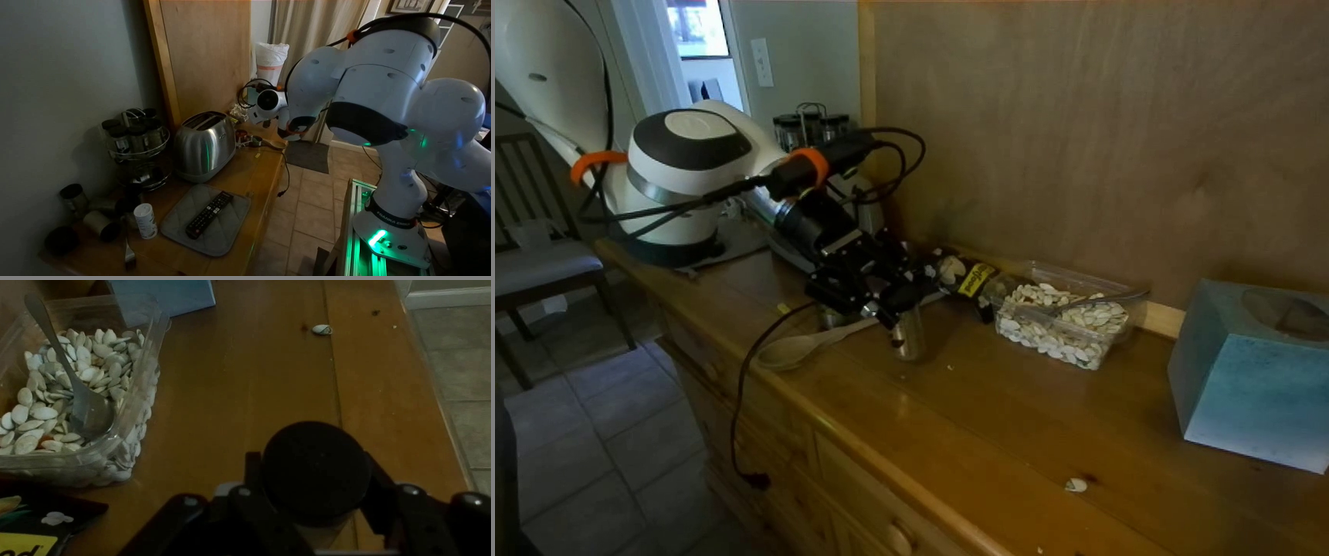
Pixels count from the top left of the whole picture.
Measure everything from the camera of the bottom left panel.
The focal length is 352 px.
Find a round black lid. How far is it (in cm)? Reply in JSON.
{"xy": [316, 469], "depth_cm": 13.5}
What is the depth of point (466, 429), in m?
1.261
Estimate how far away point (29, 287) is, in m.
0.362
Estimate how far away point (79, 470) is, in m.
0.256
